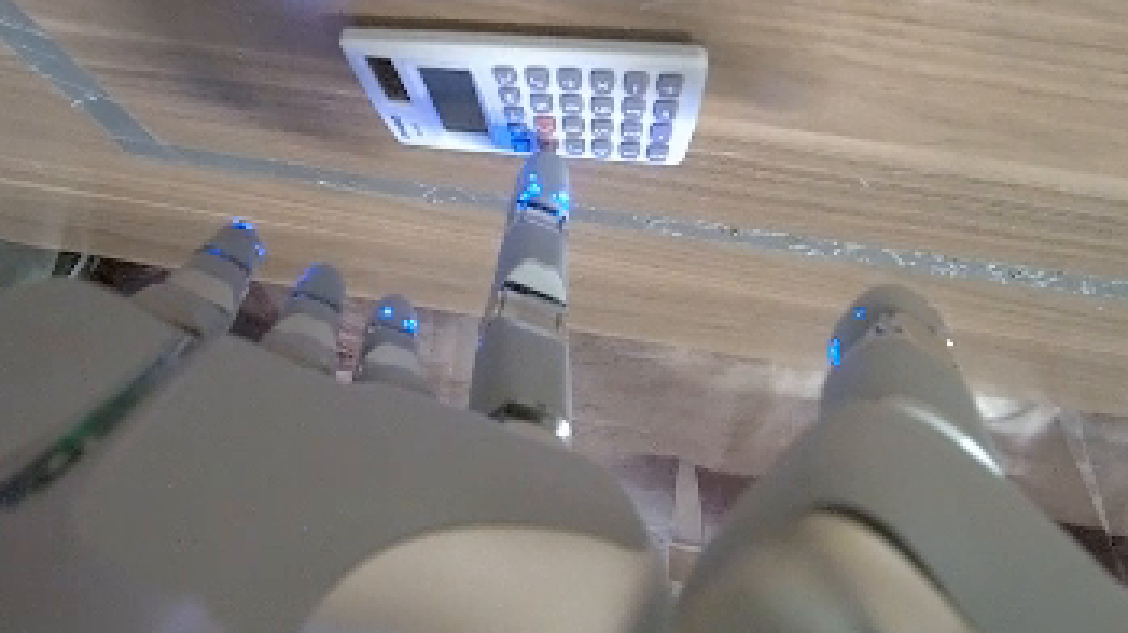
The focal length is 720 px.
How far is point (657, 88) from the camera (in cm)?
16.4
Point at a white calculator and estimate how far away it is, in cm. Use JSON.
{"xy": [476, 92], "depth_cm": 18.0}
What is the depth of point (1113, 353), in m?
0.350
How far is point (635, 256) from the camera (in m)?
0.321
